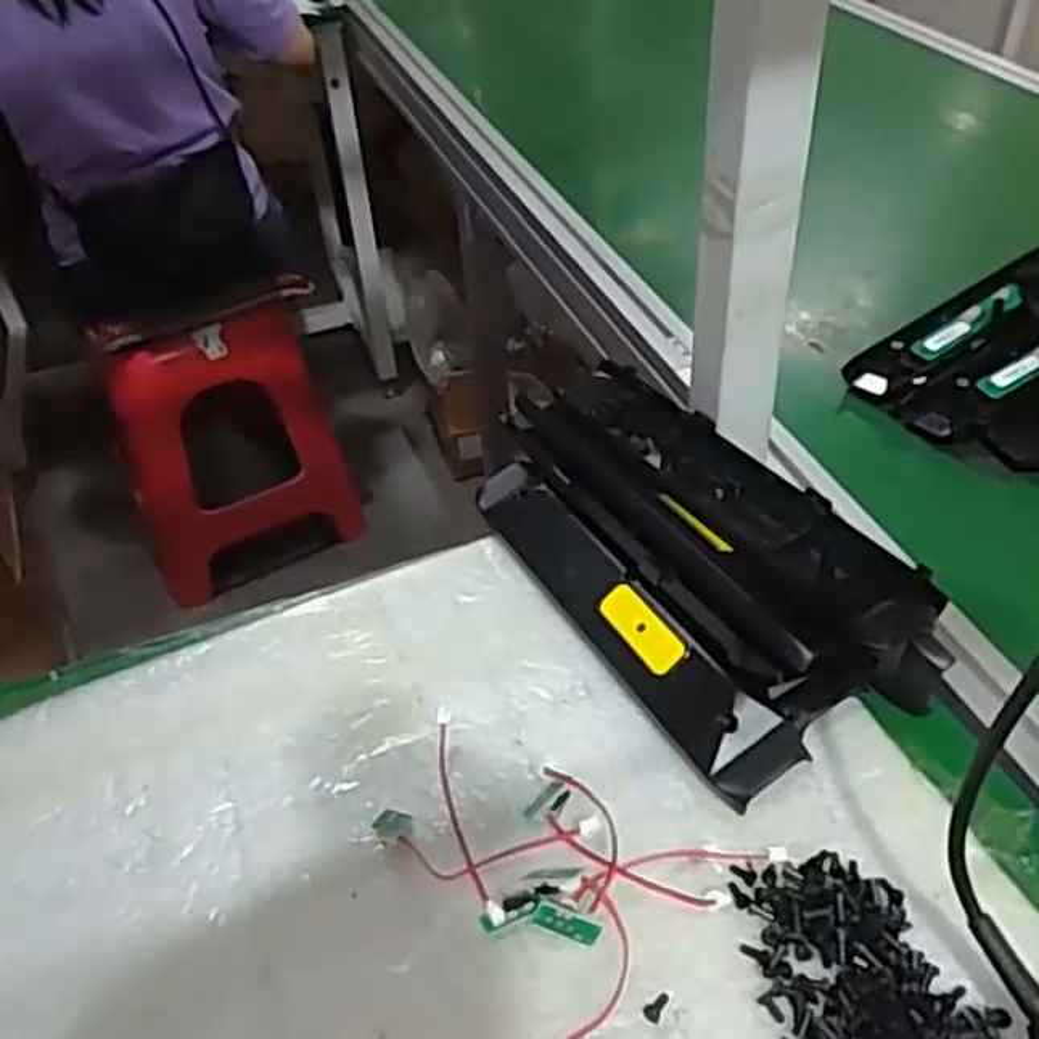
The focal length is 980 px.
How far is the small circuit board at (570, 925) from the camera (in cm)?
43.2
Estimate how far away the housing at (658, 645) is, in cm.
56.6
